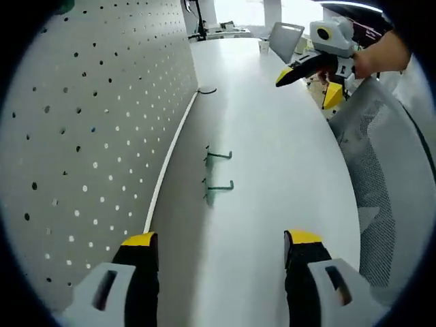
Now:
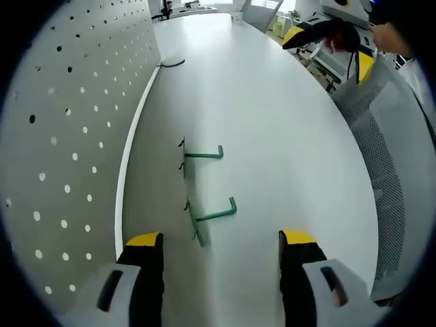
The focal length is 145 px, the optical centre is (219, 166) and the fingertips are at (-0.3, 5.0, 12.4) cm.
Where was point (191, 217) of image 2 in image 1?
[205, 186]
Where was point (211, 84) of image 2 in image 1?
[235, 108]
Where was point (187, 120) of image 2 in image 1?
[213, 133]
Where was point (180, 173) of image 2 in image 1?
[204, 163]
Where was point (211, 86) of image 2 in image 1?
[235, 109]
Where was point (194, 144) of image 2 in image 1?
[214, 149]
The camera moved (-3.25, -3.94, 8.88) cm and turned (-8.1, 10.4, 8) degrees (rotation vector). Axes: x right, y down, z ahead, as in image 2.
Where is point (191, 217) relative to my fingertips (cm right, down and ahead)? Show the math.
Same point in image 1: (205, 186)
Lens distortion: small
Without the rotation = (205, 186) rotated by (8.1, -10.4, -8) degrees = (180, 169)
Shift in y = 169 - 217 = -48 px
Pixels from centre = 169 - 166 = 3 px
Depth = (focal length * move down - pixels from centre * move ahead) / shift = (145 * (-3.94) - 3 * 8.88) / (-48) = (-571.3 - 26.64) / (-48) = -597.94 / (-48) = 12.5 cm
Right of the camera ~ -2.5 cm
Down from the camera ~ 4.7 cm
From the fingertips = (right, down, depth) - fingertips = (-2.5, 4.7, 12.5) - (-0.3, 5.0, 12.4) = (-2.2, -0.3, 0.1) cm
Between the fingers? maybe
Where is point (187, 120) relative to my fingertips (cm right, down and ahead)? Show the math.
Same point in image 1: (213, 133)
Lens distortion: small
Without the rotation = (213, 133) rotated by (8.1, -10.4, -8) degrees = (179, 112)
Shift in x = 179 - 187 = -8 px, too small to triangulate
Depth by eye ~ 17.4 cm
Right of the camera ~ -4.1 cm
Down from the camera ~ -5.9 cm
From the fingertips = (right, down, depth) - fingertips = (-4.1, -5.9, 17.4) - (-0.3, 5.0, 12.4) = (-3.8, -10.9, 5.0) cm
Between the fingers? no
